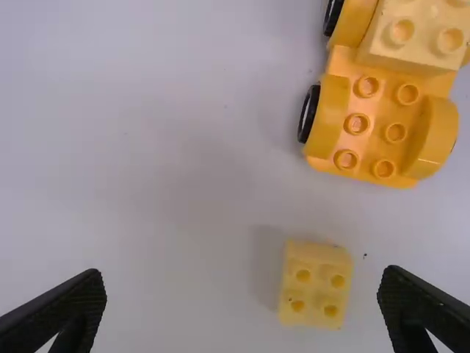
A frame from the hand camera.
Before the grasp: does the yellow block fit within a 0.08 metres grip aperture? Return a boolean. -> True
